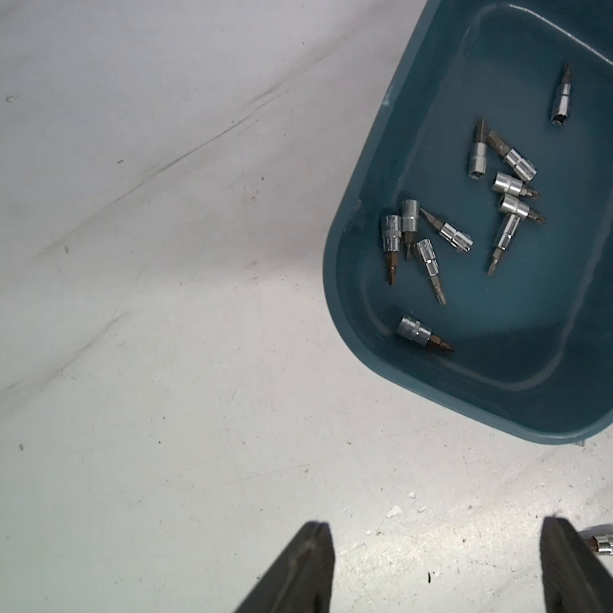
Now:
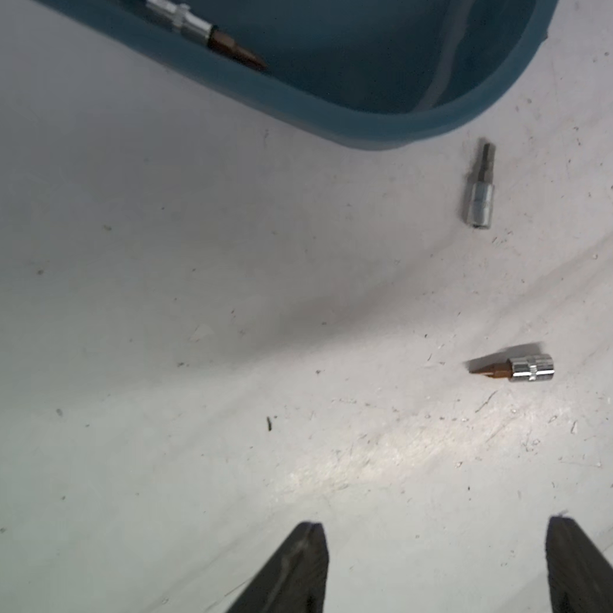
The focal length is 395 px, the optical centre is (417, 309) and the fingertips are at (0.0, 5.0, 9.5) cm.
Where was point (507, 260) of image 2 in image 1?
[592, 464]
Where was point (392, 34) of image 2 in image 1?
[523, 331]
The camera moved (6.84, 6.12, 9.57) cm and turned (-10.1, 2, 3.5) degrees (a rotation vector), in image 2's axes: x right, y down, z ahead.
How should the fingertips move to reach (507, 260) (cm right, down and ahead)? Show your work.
In image 1: (592, 464)
Lens distortion: small, but non-square pixels can throw off triangulation
Depth ≈ 17.7 cm
Right of the camera = (x - centre x) · depth / focal length = (507 - 417) · 17.7 / 395 = 4.0 cm
Down from the camera = (y - centre y) · depth / focal length = (260 - 309) · 17.7 / 395 = -2.2 cm
Offset = (right, down, depth) - fingertips = (4.0, -2.2, 17.7) - (0.0, 5.0, 9.5) = (4.0, -7.2, 8.2) cm
Is that point where the fingertips would close? no
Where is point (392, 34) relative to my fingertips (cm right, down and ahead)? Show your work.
In image 1: (523, 331)
Lens distortion: small, but non-square pixels can throw off triangulation
Depth ≈ 15.2 cm
Right of the camera ≈ -1.0 cm
Down from the camera ≈ -10.0 cm
Offset = (right, down, depth) - fingertips = (-1.0, -10.0, 15.2) - (0.0, 5.0, 9.5) = (-1.0, -15.0, 5.7) cm
Is that point where the fingertips would close? no
